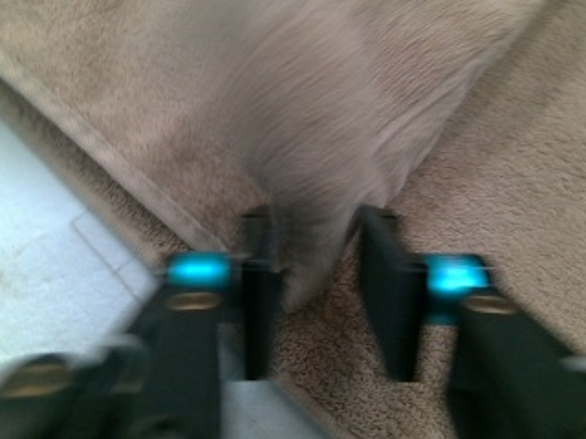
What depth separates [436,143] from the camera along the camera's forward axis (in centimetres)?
15.3

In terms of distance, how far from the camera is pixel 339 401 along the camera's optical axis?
0.365 ft

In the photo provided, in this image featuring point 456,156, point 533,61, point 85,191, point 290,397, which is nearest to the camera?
point 290,397

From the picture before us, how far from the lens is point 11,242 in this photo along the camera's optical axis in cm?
12.2

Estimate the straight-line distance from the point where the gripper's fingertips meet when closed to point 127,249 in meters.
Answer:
0.059

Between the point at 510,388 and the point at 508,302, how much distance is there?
2.0 centimetres

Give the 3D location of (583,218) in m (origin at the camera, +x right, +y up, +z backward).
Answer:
(0.104, 0.000, -0.145)

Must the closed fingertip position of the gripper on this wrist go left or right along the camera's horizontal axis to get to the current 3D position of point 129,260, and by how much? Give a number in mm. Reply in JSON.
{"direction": "left", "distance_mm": 57}

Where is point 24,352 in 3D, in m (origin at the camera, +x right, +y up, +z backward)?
(-0.076, -0.038, -0.109)

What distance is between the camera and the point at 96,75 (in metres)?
0.134

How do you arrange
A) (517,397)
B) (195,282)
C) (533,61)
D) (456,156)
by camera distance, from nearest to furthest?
(517,397) < (195,282) < (456,156) < (533,61)

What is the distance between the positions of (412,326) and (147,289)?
79 mm

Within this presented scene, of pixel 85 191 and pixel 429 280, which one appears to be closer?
pixel 429 280

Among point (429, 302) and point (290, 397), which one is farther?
point (290, 397)

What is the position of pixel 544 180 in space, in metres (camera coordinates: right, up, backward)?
(0.094, 0.015, -0.151)

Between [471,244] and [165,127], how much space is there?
109 mm

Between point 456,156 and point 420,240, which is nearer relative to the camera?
point 420,240

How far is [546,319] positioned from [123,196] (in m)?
0.136

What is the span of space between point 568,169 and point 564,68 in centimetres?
5.5

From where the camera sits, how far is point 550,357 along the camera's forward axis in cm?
5.8

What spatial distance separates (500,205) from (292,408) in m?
0.100

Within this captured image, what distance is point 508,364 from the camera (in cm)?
5.6

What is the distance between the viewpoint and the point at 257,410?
0.356ft

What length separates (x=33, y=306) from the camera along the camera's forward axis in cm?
11.5

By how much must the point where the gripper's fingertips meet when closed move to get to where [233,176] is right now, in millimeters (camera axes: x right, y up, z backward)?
(-24, 21, -8)

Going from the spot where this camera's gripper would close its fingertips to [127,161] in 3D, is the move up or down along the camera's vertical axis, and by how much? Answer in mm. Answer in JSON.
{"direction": "up", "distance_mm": 24}

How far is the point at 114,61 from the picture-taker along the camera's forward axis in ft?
0.459
